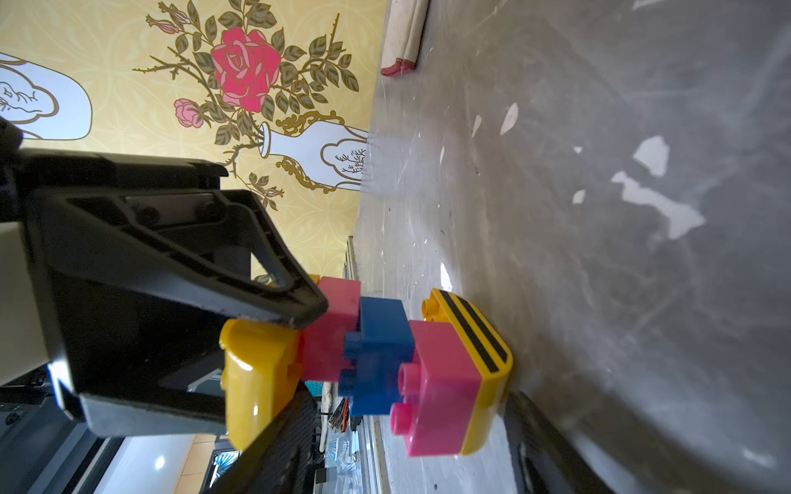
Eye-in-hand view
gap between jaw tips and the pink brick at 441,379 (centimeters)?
About 2.4 centimeters from the pink brick at 441,379.
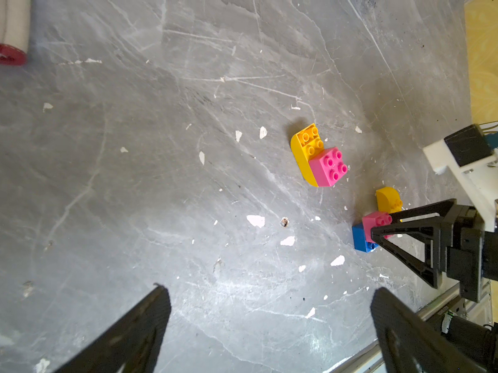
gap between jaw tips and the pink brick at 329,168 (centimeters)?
About 15.9 centimeters from the pink brick at 329,168.
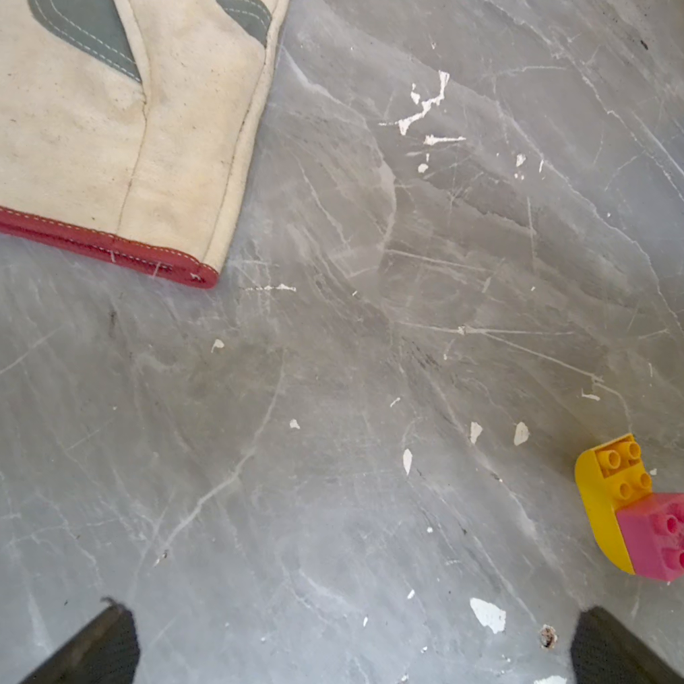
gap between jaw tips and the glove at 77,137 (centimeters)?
About 21.6 centimeters from the glove at 77,137.
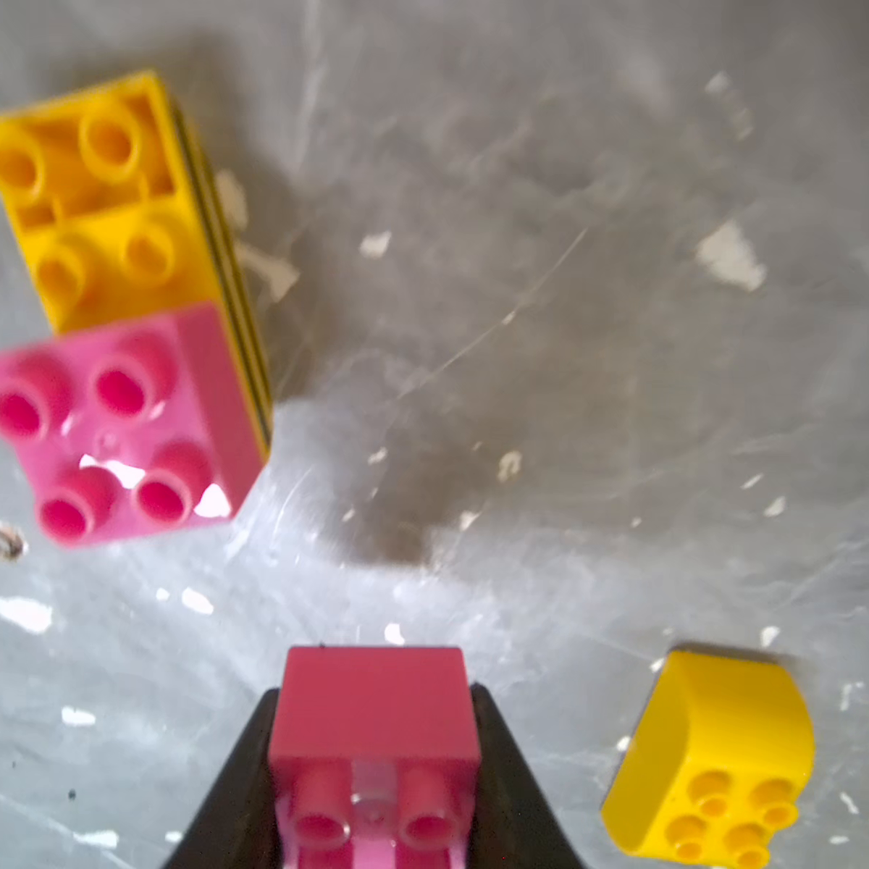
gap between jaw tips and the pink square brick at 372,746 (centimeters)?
About 2.3 centimeters from the pink square brick at 372,746.
